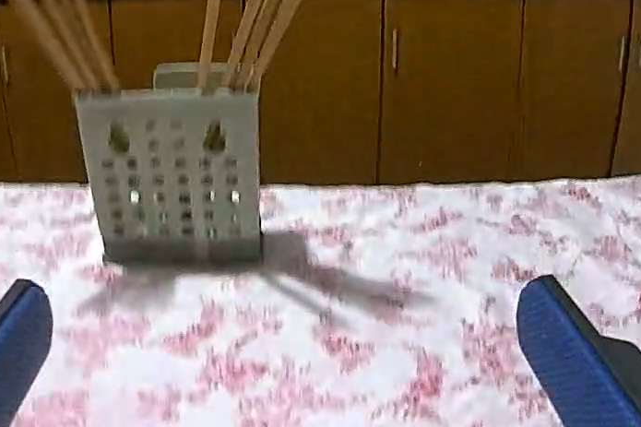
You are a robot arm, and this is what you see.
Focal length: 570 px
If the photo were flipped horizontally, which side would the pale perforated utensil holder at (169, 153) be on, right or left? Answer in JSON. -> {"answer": "right"}
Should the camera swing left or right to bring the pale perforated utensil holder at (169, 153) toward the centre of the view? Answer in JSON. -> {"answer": "left"}
